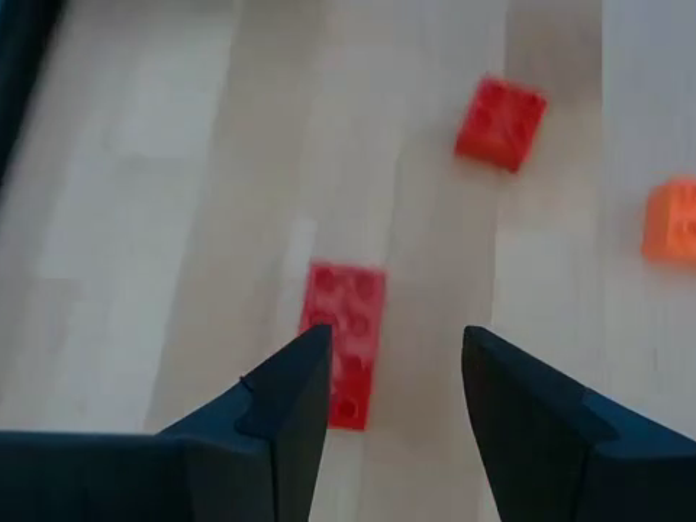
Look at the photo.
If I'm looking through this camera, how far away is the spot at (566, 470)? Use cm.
The depth is 6 cm.

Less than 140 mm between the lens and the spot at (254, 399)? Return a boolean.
true

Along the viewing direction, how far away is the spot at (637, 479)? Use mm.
Depth: 48 mm.

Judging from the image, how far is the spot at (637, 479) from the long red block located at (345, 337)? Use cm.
Straight line: 14 cm.

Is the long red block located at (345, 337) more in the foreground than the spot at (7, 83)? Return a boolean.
true

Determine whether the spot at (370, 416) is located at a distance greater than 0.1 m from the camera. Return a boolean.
true

